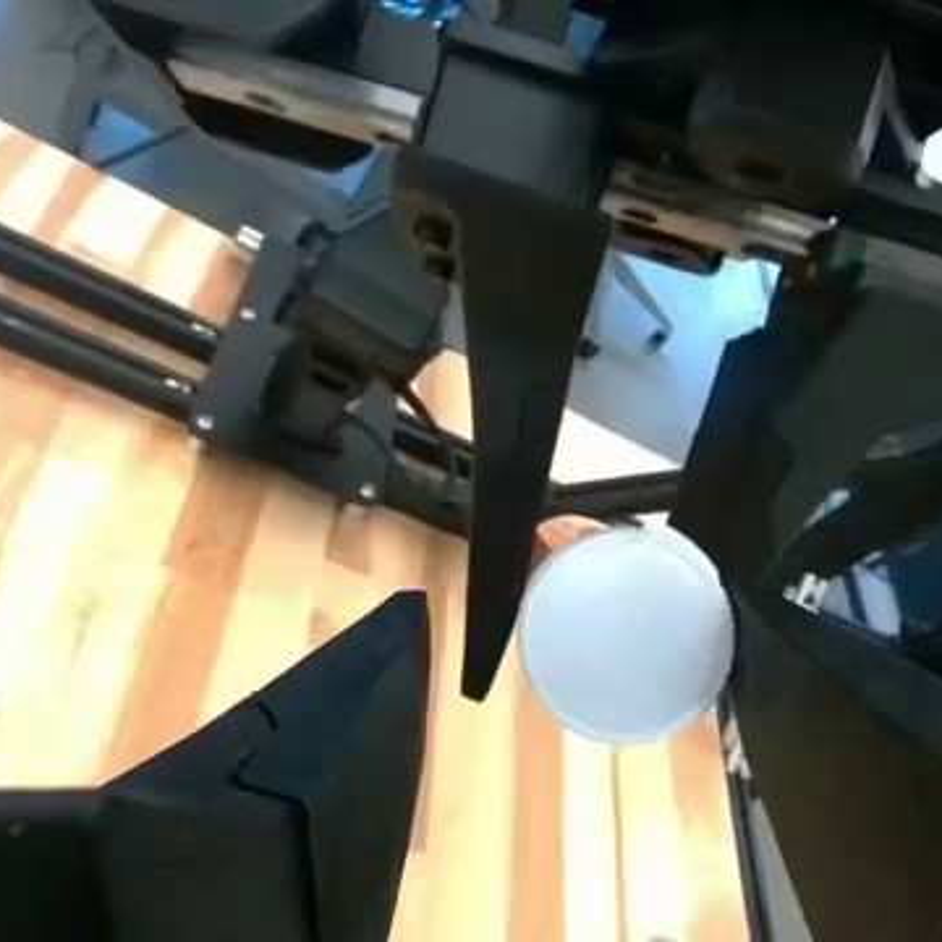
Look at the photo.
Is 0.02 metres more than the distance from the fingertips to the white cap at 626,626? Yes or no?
yes
